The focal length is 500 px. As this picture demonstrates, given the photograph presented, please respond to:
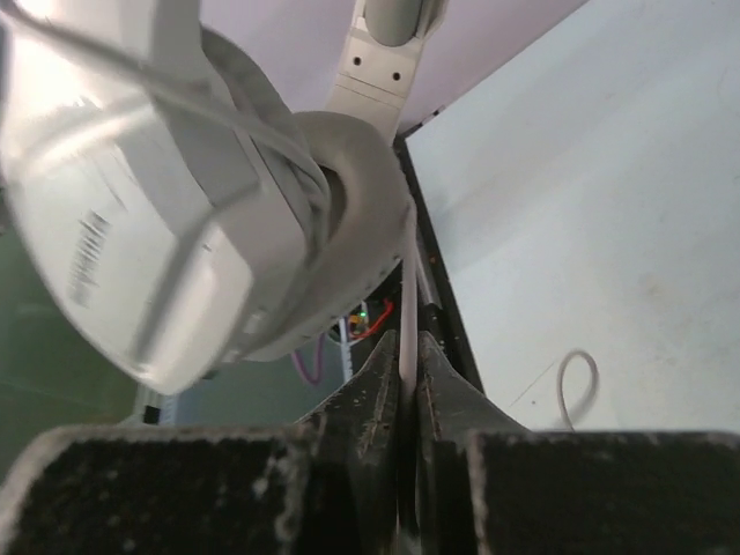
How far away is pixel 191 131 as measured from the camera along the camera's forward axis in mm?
113

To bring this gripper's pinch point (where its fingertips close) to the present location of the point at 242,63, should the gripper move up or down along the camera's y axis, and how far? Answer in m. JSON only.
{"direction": "up", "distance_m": 0.070}

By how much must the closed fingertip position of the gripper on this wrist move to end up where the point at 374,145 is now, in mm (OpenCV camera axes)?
(-9, -78, 78)

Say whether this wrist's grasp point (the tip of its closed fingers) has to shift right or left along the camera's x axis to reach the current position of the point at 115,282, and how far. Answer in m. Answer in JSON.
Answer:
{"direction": "left", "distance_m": 0.073}

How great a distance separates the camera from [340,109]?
26.0 centimetres

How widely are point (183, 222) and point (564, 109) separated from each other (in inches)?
20.59

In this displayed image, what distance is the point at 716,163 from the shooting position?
0.393 meters

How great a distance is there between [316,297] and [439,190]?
1.482ft

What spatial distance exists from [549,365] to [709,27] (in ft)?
1.216

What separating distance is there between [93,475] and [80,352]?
1.682 metres

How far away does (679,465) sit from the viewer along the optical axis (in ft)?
0.101

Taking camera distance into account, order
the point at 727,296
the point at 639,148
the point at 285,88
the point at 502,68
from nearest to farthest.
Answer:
the point at 727,296 < the point at 639,148 < the point at 502,68 < the point at 285,88

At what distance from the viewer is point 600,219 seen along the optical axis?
44.4cm

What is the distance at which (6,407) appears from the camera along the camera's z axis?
4.932ft

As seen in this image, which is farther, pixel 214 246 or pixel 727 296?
pixel 727 296

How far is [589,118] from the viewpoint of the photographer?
0.508m

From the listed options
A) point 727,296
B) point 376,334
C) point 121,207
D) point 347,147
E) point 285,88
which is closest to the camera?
point 121,207

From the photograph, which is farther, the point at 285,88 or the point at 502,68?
the point at 285,88

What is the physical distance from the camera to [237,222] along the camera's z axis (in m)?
0.118

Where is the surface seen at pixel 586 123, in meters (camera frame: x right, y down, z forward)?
(0.229, -0.163, 0.506)

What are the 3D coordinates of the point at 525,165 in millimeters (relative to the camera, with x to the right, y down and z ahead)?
(172, -123, 537)

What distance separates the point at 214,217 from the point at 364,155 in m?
0.119

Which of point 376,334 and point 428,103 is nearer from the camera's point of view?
point 376,334

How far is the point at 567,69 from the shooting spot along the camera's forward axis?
56.2 centimetres

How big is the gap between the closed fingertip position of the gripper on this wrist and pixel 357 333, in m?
0.439

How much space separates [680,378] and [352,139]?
11.53 inches

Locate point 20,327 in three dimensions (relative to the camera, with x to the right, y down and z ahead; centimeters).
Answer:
(-93.2, 13.4, 139.8)
